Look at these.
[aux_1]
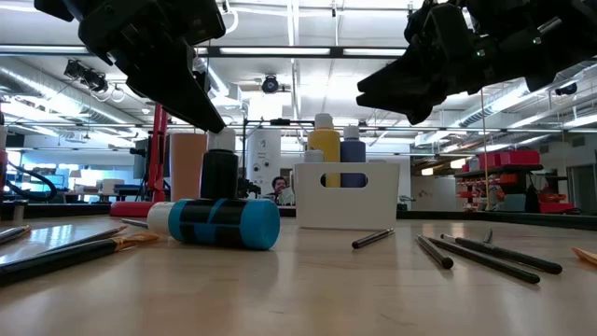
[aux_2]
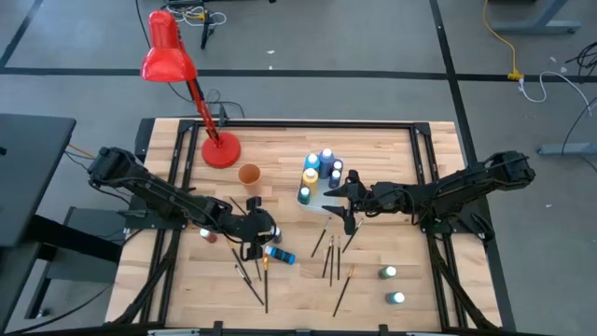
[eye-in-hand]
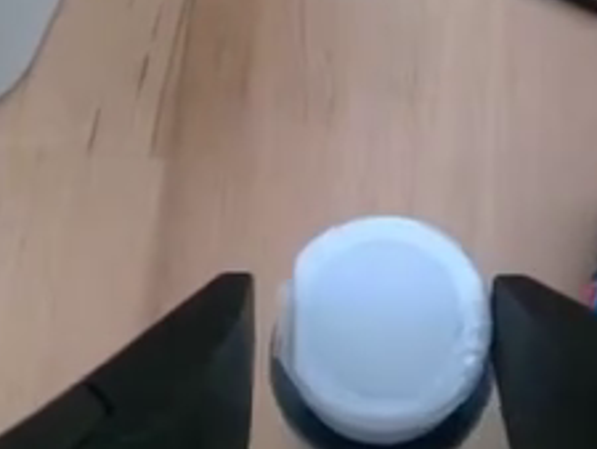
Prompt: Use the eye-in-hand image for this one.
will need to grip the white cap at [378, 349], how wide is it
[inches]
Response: 1.0

